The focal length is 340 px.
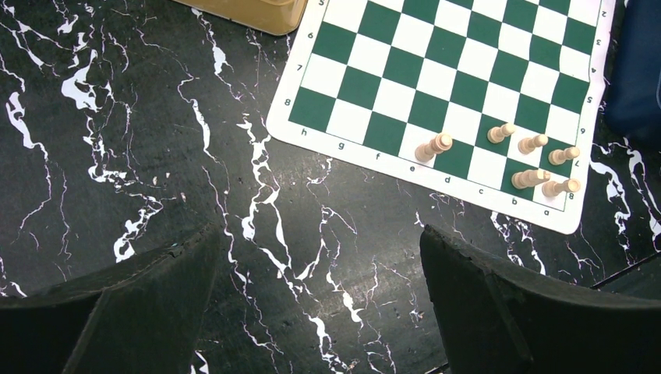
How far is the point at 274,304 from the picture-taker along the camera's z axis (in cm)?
29.7

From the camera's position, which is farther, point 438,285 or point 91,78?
point 91,78

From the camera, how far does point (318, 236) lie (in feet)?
1.015

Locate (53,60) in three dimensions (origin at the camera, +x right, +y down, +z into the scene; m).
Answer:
(-0.242, -0.116, 0.297)

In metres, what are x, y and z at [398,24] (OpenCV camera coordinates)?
(0.077, -0.171, 0.346)

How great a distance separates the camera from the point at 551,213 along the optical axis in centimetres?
34.3

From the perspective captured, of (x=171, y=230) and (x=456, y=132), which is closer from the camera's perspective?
(x=171, y=230)

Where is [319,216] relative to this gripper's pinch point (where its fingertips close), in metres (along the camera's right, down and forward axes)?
(-0.002, 0.006, 0.162)

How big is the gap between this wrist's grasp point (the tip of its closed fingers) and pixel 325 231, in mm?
162

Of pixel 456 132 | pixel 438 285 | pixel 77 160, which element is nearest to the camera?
pixel 438 285

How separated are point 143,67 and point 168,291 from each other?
278mm

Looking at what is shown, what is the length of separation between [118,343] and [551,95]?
43.0 cm

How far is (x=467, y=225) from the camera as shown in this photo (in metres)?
0.330

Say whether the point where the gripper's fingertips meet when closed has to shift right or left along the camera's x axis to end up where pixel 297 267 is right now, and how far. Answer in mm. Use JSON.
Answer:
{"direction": "left", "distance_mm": 22}

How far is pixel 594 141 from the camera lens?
36.2 centimetres

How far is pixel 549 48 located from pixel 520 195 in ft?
0.562

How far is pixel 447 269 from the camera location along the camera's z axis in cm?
11.6

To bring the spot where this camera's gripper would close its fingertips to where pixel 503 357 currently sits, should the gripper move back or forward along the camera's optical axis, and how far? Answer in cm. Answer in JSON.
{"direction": "back", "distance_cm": 6.9}

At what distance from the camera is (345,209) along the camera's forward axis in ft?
1.036

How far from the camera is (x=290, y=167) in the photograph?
12.35 inches

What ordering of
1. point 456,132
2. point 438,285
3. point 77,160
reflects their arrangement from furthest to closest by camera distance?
point 456,132, point 77,160, point 438,285

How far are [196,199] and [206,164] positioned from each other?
0.032 m

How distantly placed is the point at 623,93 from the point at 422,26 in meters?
0.227

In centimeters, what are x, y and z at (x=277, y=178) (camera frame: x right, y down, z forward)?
(-4.3, -1.1, 31.1)

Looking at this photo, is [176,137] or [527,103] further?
[527,103]

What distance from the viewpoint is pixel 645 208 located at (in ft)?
1.181

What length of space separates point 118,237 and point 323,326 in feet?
0.637
